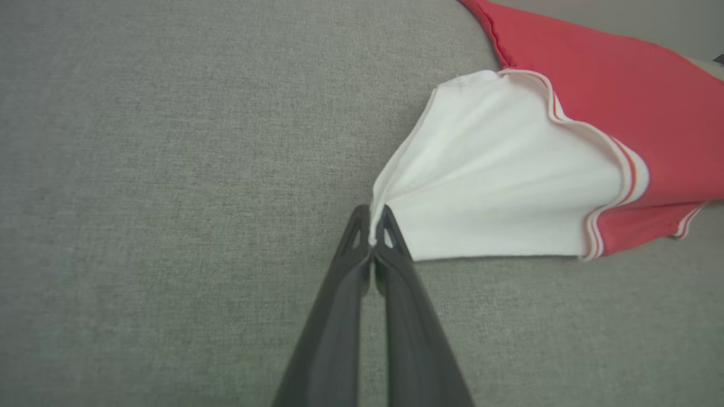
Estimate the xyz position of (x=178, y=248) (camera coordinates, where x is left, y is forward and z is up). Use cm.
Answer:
(8.0, 11.9, -2.4)

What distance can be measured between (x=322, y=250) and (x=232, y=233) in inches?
1.65

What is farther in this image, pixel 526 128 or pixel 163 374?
pixel 526 128

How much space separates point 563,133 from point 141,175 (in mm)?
230

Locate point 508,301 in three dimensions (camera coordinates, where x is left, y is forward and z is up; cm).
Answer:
(-7.4, 13.6, -5.3)

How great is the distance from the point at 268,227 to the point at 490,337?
0.383ft

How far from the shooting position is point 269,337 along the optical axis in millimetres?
113

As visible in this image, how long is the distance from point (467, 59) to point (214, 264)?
21.3cm

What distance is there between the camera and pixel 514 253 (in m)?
0.145

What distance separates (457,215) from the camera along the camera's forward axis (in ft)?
0.448

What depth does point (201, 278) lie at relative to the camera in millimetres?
117

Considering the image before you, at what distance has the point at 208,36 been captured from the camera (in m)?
0.172

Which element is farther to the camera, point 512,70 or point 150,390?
point 512,70

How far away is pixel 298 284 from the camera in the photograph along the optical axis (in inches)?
4.81

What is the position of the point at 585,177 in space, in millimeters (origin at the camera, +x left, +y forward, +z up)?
(-121, 145, 9)

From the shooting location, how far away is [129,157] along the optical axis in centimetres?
13.2

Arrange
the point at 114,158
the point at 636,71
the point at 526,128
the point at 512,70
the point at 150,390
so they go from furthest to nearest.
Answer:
1. the point at 636,71
2. the point at 512,70
3. the point at 526,128
4. the point at 114,158
5. the point at 150,390

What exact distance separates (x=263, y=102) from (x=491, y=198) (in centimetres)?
13.4

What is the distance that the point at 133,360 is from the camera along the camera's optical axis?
10.2 cm

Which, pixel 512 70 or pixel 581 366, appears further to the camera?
pixel 512 70

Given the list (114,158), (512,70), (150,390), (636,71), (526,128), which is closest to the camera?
(150,390)

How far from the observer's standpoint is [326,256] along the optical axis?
12.9cm

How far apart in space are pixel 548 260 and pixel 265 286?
0.484ft
